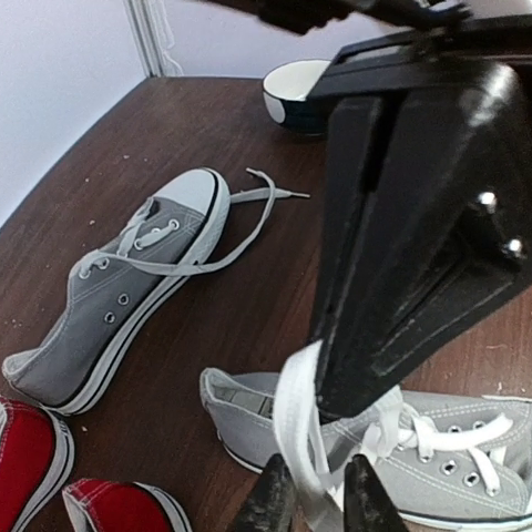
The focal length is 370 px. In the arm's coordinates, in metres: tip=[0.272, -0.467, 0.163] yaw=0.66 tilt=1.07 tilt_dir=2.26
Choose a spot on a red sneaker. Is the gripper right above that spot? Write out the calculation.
Red sneaker: at (99, 504)
Where the gripper would land: (318, 470)
Error right in the picture ~ -0.123 m
Error up in the picture ~ -0.021 m
Picture right, in the arm's axes = (cos(yaw), sin(yaw)) = (cos(0.66), sin(0.66)) = (0.790, 0.613)
Picture up, in the arm's axes = (-sin(yaw), cos(yaw)) = (-0.613, 0.790)
Move = error right * picture right + error up * picture up = -0.123 * (0.790, 0.613) + (-0.021) * (-0.613, 0.790) = (-0.084, -0.092) m
Target = tip + move = (0.272, -0.467) + (-0.084, -0.092) = (0.188, -0.559) m
Length of the move = sqrt((-0.084)**2 + (-0.092)**2) = 0.125 m
Lined up (within 0.02 m)? 0.125 >= 0.02, so no
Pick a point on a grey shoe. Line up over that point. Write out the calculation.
Grey shoe: at (123, 279)
Where the gripper would land: (318, 470)
Error right in the picture ~ -0.148 m
Error up in the picture ~ 0.134 m
Picture right, in the arm's axes = (cos(yaw), sin(yaw)) = (cos(0.66), sin(0.66)) = (0.790, 0.613)
Picture up, in the arm's axes = (-sin(yaw), cos(yaw)) = (-0.613, 0.790)
Move = error right * picture right + error up * picture up = -0.148 * (0.790, 0.613) + 0.134 * (-0.613, 0.790) = (-0.199, 0.015) m
Target = tip + move = (0.272, -0.467) + (-0.199, 0.015) = (0.073, -0.452) m
Length of the move = sqrt((-0.199)**2 + 0.015**2) = 0.200 m
Lined up already (within 0.02 m)? 0.200 >= 0.02, so no
